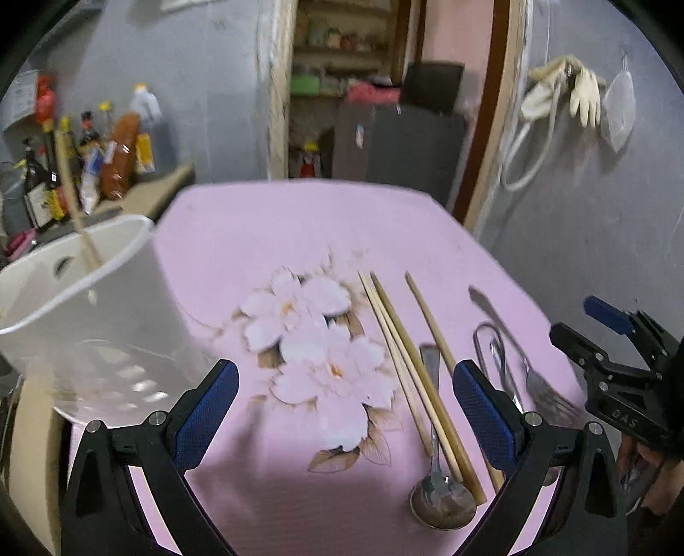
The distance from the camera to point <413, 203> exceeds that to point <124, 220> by 33 centimeters.
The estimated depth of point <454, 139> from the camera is 102 centimeters.
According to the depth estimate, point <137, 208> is 36 centimeters from the camera.
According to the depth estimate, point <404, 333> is 22 centimeters from the camera.
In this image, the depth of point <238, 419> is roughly 15 centimeters.
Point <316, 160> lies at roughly 157 centimeters from the camera.
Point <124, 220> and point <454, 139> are 130 centimeters apart.
